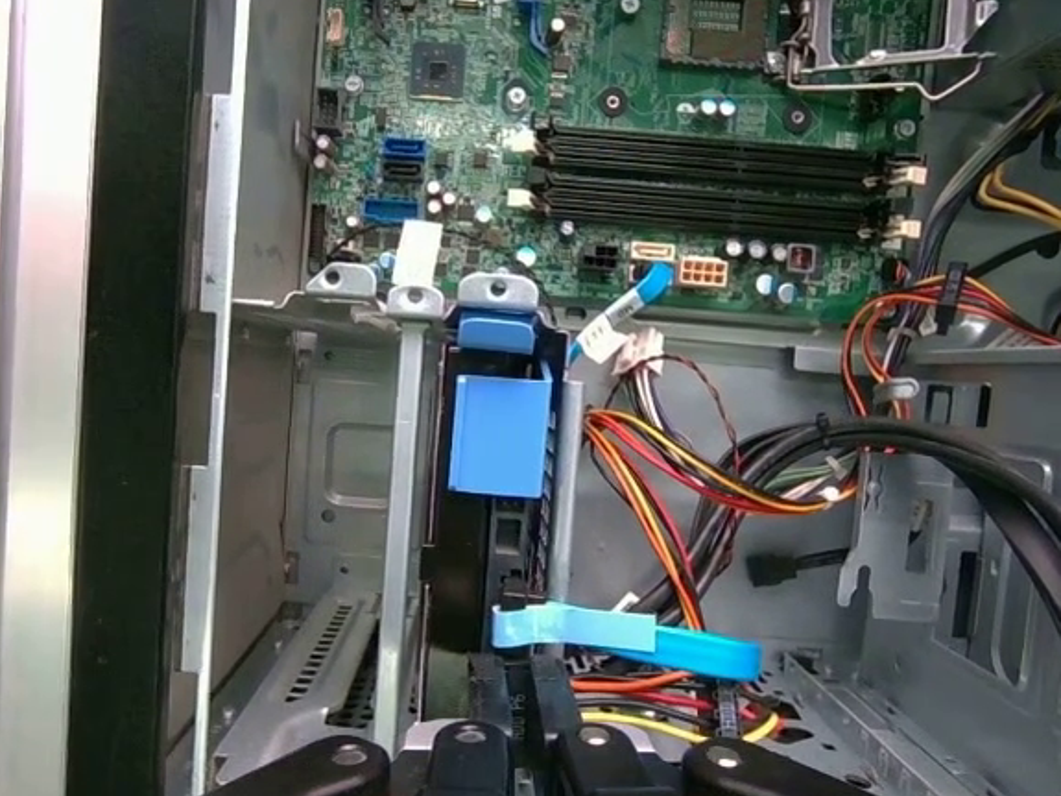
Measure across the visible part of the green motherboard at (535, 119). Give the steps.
Real size ≈ 24.2 cm
Edge pixels: (317, 102), (915, 150)
Size in the image = √((915 - 317)² + (150 - 102)²) = 600 px
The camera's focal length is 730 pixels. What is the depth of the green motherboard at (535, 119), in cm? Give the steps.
Depth = focal length × real size / size in the image = 730 × 24.2 / 600 = 29.4 cm
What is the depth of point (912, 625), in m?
0.275
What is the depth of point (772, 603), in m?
0.321
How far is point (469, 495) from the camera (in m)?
0.166
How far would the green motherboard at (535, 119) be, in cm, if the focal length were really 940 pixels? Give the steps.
Depth = focal length × real size / size in the image = 940 × 24.2 / 600 = 37.9 cm
